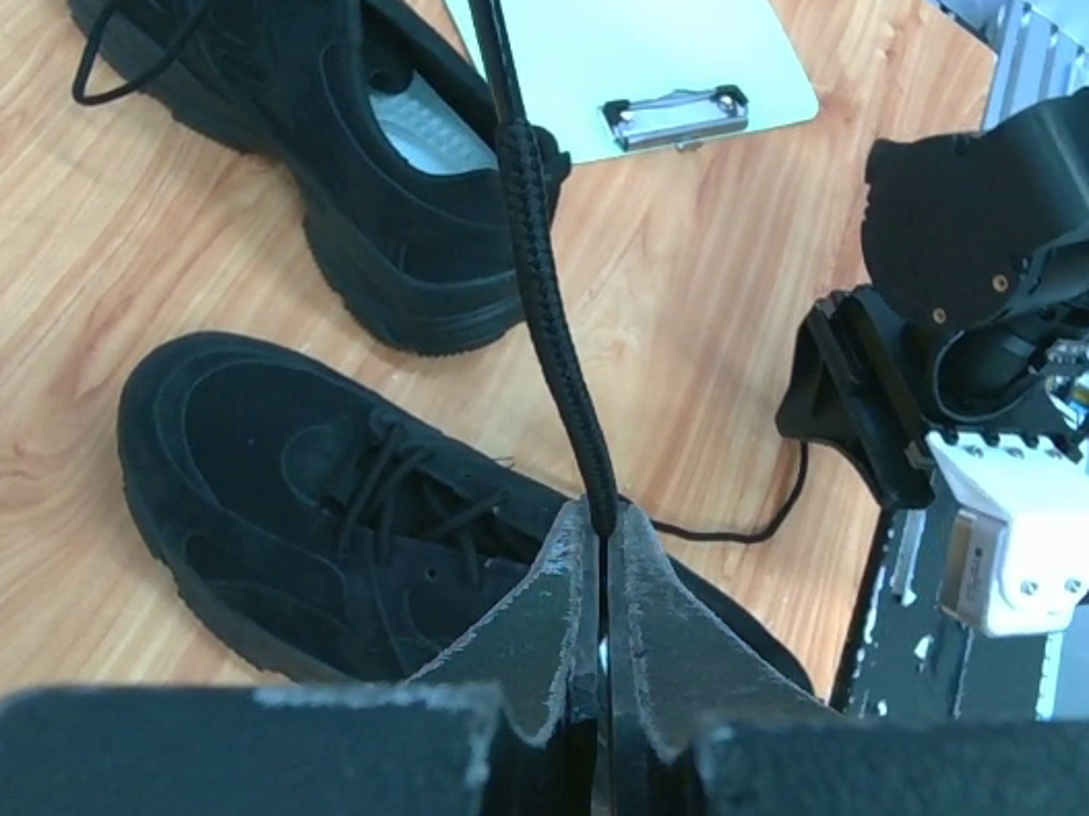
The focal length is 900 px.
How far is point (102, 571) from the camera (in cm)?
32.8
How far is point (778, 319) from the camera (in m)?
0.501
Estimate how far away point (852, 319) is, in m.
0.374
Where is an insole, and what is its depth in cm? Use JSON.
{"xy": [441, 147], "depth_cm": 39.3}
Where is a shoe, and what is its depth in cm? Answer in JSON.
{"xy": [337, 529], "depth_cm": 29.7}
